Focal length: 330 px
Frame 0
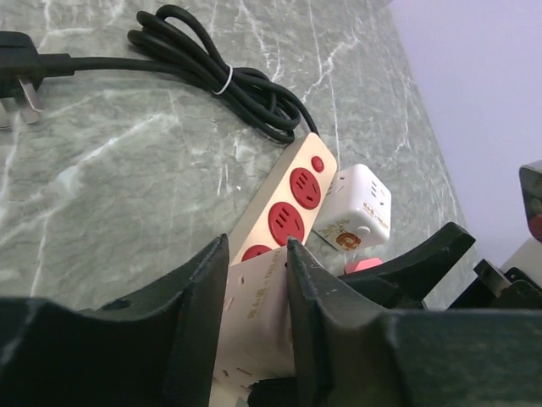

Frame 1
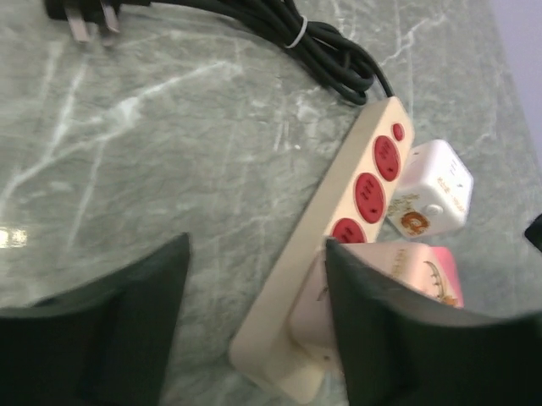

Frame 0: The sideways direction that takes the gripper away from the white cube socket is left.
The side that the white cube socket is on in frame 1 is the right.
